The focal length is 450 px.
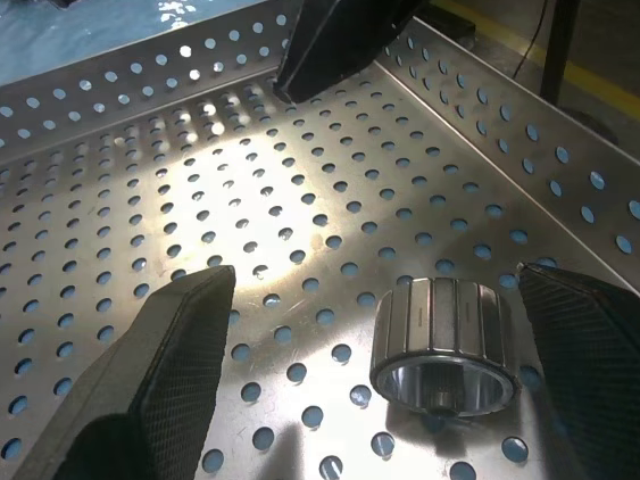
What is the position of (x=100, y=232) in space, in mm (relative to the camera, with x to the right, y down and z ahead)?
(-98, -3, 200)

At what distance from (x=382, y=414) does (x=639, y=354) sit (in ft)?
0.23

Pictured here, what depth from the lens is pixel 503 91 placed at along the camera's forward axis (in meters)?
0.18

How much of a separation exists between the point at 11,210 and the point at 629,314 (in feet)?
0.84

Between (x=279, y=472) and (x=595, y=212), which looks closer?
(x=279, y=472)

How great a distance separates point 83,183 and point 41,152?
5.4 centimetres

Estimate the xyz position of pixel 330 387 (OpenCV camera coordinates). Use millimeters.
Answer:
(3, 43, 129)

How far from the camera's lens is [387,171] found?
0.614 feet

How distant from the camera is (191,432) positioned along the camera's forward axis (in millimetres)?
74

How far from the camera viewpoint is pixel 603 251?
14.1 centimetres

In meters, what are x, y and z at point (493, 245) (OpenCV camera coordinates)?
(0.059, 0.002, 0.152)

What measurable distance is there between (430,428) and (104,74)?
0.26 m

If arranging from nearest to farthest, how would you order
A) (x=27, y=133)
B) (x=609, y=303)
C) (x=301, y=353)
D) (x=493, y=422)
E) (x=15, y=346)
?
(x=609, y=303) → (x=493, y=422) → (x=301, y=353) → (x=15, y=346) → (x=27, y=133)

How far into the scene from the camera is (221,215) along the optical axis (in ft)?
0.62

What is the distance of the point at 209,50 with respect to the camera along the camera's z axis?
0.27m

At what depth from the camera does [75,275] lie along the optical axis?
18.3 cm

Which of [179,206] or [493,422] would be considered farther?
[179,206]

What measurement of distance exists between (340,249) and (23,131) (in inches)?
8.50

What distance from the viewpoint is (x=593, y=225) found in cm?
14.5

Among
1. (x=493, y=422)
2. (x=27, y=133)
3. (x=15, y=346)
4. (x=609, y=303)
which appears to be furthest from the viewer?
(x=27, y=133)

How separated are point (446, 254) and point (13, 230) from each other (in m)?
0.20

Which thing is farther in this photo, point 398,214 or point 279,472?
point 398,214

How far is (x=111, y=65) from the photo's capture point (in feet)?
0.84
